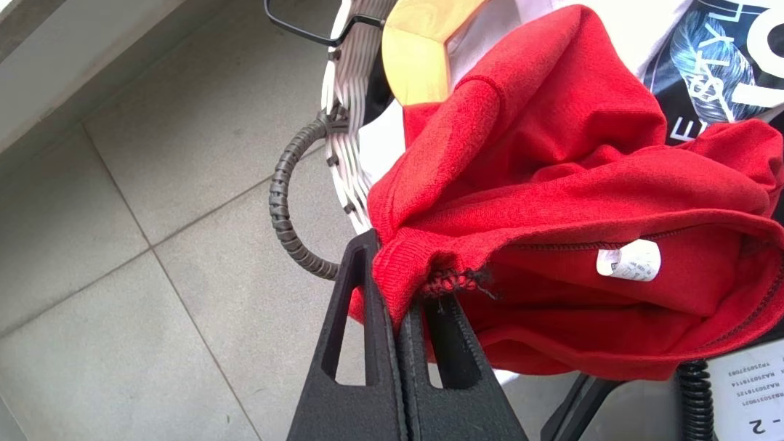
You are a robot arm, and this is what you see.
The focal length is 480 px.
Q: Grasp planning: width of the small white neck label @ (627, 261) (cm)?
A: 1.3 centimeters
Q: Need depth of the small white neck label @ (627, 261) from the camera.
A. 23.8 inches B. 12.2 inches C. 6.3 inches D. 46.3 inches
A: C
